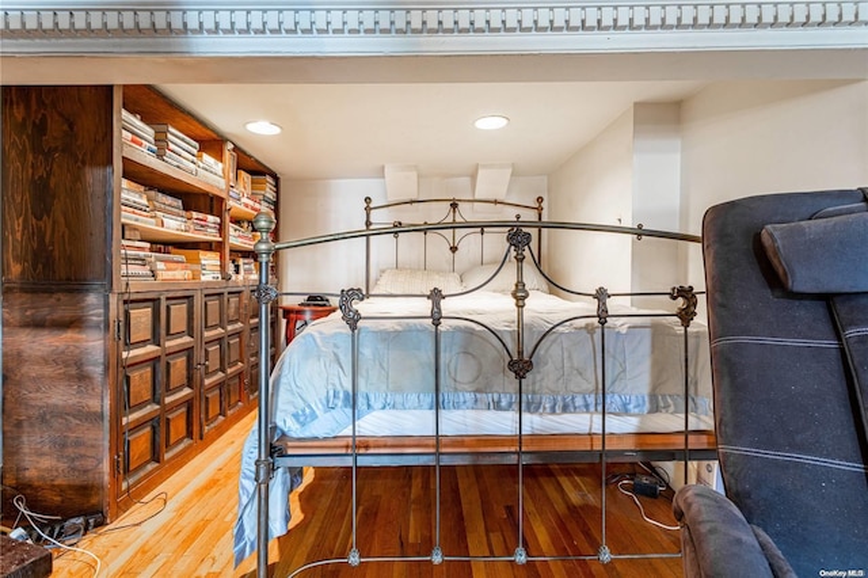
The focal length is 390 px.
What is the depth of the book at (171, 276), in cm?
211.2
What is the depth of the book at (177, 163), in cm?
210.5
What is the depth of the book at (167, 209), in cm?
213.2
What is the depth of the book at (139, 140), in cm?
181.4
